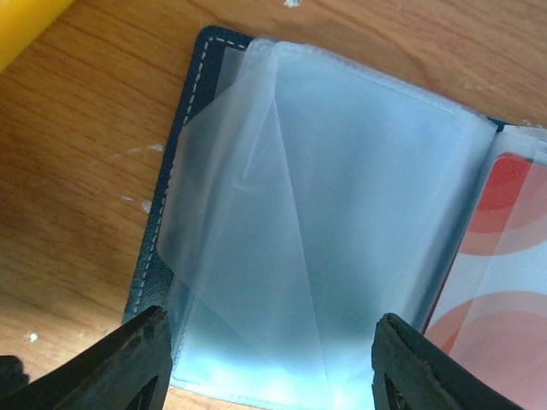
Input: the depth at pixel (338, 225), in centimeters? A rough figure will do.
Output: Around 9 centimeters.
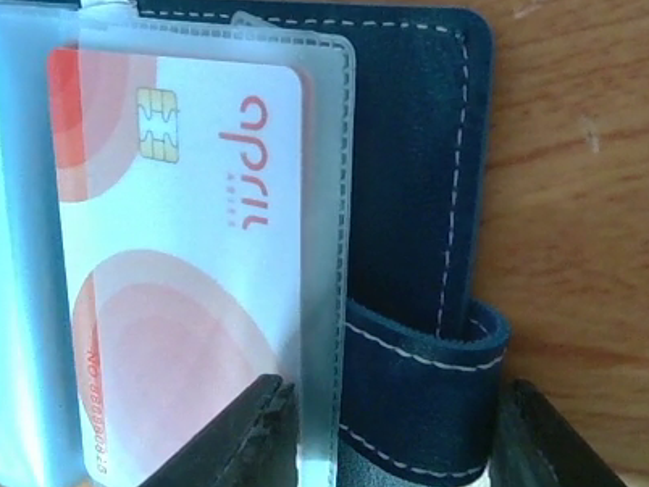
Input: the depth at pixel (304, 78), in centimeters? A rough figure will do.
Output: Around 8 centimeters.
